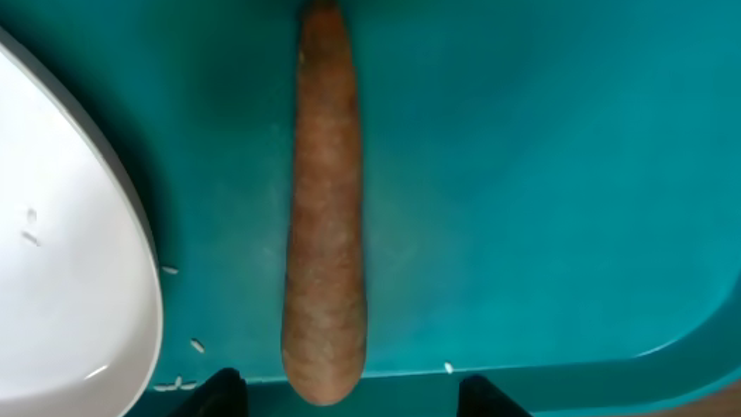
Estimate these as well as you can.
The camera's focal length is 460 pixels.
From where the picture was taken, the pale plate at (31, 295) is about 0.15 metres away.
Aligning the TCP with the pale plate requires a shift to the left.
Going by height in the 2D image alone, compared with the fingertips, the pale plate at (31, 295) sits higher.
